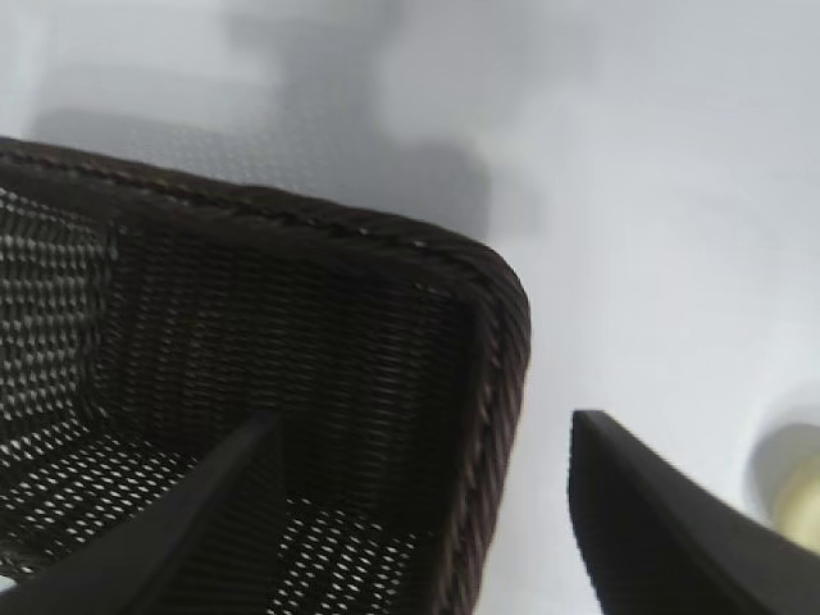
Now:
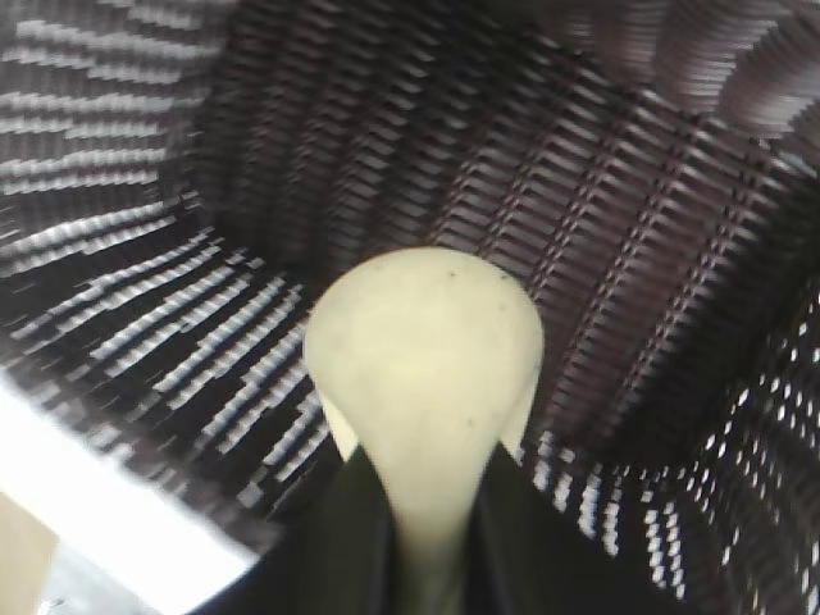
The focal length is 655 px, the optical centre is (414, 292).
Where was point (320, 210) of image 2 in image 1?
[178, 395]
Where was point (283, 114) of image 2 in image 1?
[146, 341]
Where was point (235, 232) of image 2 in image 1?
[129, 425]
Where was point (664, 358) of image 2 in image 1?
[408, 435]
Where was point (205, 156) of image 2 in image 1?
[104, 380]
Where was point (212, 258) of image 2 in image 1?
[116, 447]
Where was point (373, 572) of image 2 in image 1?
on the gripper
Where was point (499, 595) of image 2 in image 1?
on the gripper
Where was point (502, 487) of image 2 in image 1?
on the gripper
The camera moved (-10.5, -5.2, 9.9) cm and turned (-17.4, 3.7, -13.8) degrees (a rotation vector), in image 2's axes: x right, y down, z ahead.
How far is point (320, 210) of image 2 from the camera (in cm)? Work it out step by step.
Same point in image 1: (178, 395)
Lens distortion: small
With the camera's turn undone = (178, 395) rotated by (17.4, -3.7, 13.8) degrees = (132, 129)
Shift in x = 132 - 320 = -188 px
Pixels from centre = 132 - 414 = -282 px
Depth = (focal length · move right - pixels from centre · move ahead) / shift = (655 · (-10.5) - (-282) · 9.9) / (-188) = (-6877.5 - (-2791.8)) / (-188) = -4085.7 / (-188) = 21.7 cm
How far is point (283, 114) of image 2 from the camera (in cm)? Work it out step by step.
Same point in image 1: (146, 341)
Lens distortion: small
With the camera's turn undone = (146, 341) rotated by (17.4, -3.7, 13.8) degrees = (104, 63)
Shift in x = 104 - 283 = -179 px
Pixels from centre = 104 - 414 = -310 px
Depth = (focal length · move right - pixels from centre · move ahead) / shift = (655 · (-10.5) - (-310) · 9.9) / (-179) = (-6877.5 - (-3069)) / (-179) = -3808.5 / (-179) = 21.3 cm
